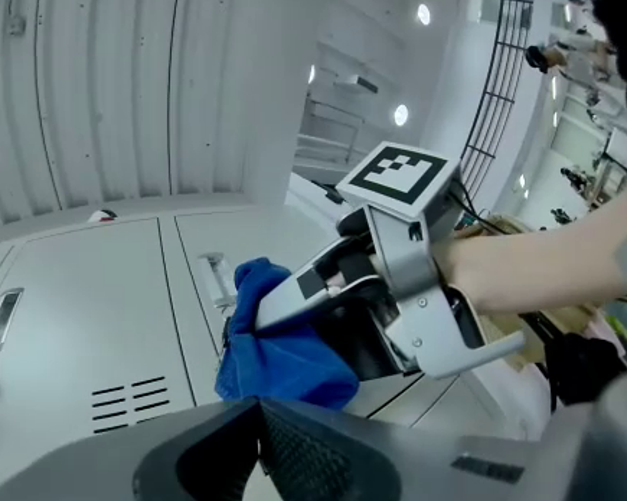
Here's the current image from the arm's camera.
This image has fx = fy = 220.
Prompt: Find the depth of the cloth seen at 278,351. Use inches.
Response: around 5.7 in

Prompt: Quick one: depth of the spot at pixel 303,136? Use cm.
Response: around 401.4 cm

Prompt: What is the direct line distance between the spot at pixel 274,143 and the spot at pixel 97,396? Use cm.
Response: around 140.2 cm

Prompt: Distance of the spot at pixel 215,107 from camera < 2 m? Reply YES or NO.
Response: YES

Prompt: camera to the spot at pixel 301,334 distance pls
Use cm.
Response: around 15.9 cm

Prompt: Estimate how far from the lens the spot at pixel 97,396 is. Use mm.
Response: around 90 mm

